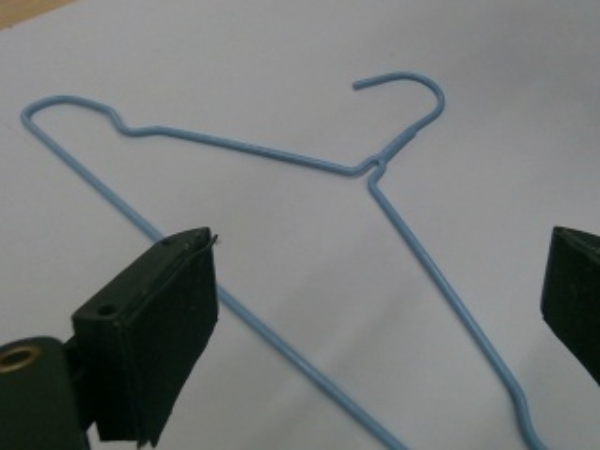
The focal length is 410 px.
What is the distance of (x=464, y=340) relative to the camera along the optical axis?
0.18 metres

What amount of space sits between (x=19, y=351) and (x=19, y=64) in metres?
0.31

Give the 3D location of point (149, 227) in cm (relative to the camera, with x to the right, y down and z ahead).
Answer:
(-7.8, 0.1, 22.0)

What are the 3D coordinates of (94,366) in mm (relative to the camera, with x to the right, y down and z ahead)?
(-32, 22, 66)

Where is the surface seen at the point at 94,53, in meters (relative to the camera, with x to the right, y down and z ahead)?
(-0.146, -0.123, 0.305)

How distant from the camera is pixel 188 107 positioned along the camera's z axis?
0.885 ft

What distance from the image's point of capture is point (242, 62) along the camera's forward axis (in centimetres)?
29.3

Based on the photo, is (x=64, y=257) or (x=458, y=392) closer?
(x=458, y=392)

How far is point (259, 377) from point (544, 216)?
0.17 m

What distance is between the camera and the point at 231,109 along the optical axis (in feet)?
0.88

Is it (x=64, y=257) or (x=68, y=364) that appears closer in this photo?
(x=68, y=364)

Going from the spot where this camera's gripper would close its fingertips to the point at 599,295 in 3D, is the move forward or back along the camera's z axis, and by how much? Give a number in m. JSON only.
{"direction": "back", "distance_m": 0.039}

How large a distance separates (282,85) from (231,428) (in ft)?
0.69

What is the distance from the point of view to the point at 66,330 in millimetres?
194

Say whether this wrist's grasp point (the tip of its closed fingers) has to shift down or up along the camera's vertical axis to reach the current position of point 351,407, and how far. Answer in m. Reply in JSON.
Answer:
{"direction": "down", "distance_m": 0.068}

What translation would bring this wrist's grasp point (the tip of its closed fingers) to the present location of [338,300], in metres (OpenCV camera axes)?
(-0.002, 0.029, 0.081)

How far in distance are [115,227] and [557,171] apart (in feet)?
0.82

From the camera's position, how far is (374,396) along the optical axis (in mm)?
169

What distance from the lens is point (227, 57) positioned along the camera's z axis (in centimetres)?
29.7

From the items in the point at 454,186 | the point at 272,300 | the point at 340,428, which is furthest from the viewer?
the point at 454,186

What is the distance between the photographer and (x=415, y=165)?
9.22 inches

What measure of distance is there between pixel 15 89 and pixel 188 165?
142 mm

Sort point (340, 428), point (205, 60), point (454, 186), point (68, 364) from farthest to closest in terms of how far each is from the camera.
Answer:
point (205, 60) → point (454, 186) → point (340, 428) → point (68, 364)

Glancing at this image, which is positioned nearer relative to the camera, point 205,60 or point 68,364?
point 68,364

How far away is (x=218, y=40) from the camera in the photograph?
308 millimetres

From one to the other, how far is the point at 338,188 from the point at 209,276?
148 mm

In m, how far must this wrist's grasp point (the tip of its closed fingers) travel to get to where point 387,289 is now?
0.09
